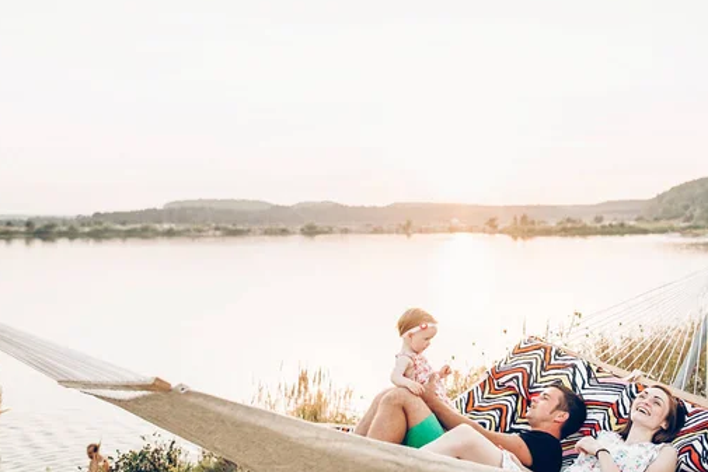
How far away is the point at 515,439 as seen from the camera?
2.37 meters

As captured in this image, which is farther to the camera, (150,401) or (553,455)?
(553,455)

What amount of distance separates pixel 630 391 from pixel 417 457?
1.32 meters

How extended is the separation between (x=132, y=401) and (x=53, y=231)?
885 inches

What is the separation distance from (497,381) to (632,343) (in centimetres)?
258

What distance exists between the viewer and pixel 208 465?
3.64m

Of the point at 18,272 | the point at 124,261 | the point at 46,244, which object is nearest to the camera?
the point at 18,272

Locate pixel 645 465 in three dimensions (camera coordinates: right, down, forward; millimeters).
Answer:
(920, 725, 2338)

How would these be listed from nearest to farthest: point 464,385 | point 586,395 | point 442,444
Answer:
point 442,444 → point 586,395 → point 464,385

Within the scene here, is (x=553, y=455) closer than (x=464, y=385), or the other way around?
(x=553, y=455)

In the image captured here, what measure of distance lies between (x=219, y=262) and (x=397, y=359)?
59.4 ft

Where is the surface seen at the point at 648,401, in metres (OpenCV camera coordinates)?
(1.00, 0.56, 2.50)

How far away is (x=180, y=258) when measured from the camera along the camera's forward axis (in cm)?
2147

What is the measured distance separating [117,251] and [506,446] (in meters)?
24.2

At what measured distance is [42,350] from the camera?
1.85 meters

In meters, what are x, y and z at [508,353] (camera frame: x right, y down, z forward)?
(0.67, 0.51, 3.23)

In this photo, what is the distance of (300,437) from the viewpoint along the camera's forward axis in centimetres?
170

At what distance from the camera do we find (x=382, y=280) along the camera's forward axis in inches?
597

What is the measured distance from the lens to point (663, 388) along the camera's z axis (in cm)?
257

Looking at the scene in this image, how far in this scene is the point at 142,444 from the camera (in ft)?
13.3

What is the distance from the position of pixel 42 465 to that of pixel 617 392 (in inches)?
115

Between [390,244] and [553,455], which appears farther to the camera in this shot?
[390,244]

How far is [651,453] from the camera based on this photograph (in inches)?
93.3
